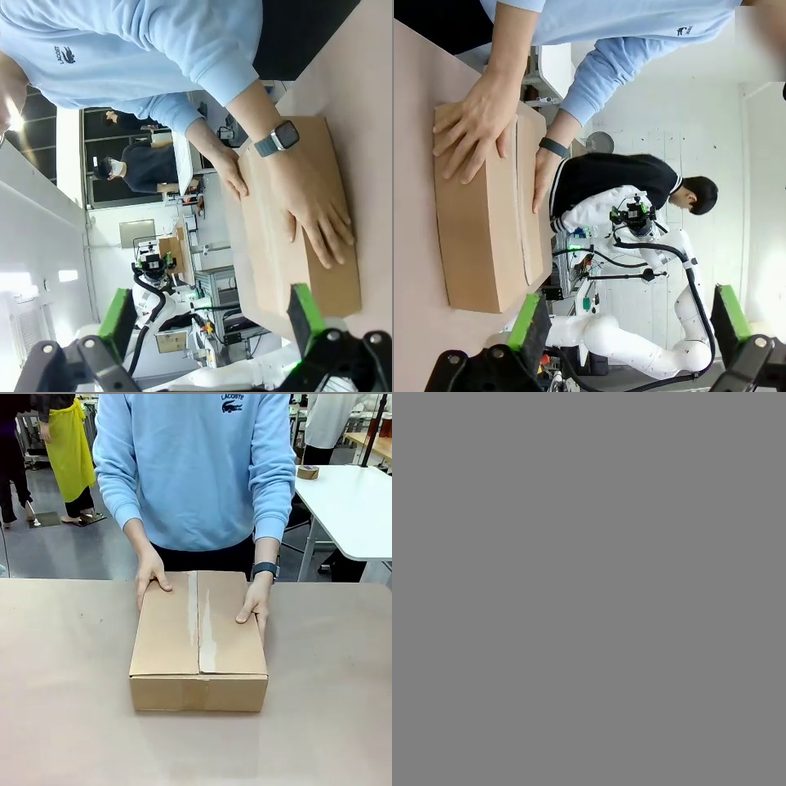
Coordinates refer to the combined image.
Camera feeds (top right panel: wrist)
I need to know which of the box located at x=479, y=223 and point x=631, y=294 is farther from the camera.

That's point x=631, y=294.

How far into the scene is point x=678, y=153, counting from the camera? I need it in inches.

Approximately 116.2 in.

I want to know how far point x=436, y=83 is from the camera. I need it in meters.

I'd estimate 0.469 m.

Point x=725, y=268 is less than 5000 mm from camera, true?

yes

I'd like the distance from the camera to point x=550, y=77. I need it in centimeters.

Somewhere near 128.3 cm.

